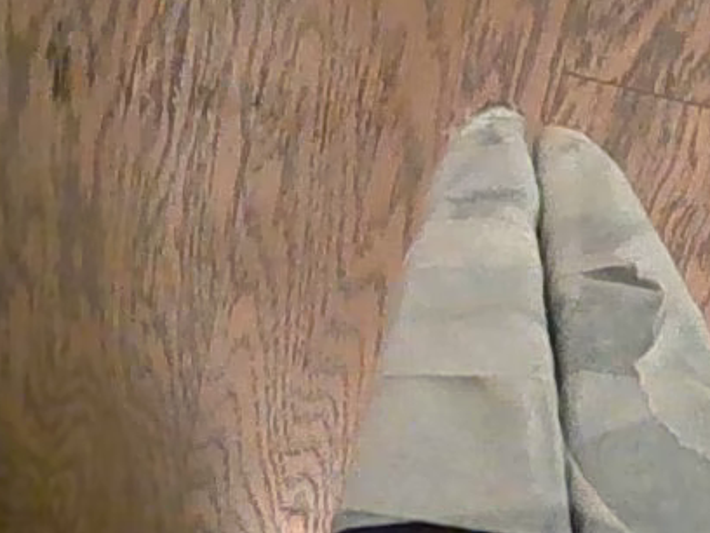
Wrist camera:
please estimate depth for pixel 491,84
About 48.6 cm
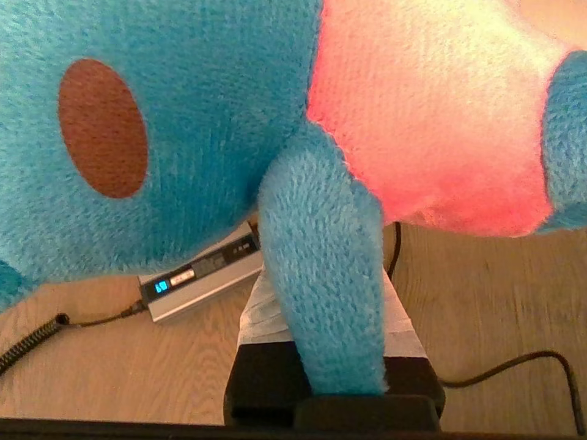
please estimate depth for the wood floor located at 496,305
About 66.2 cm
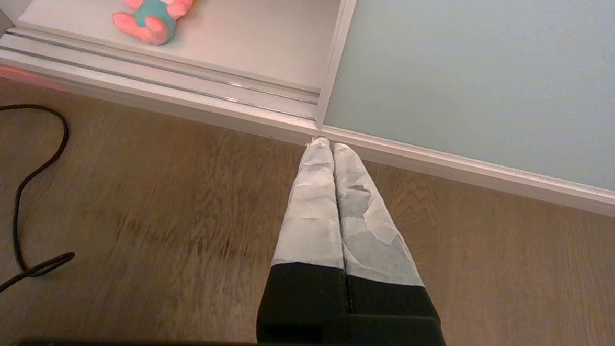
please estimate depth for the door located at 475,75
About 49.0 cm
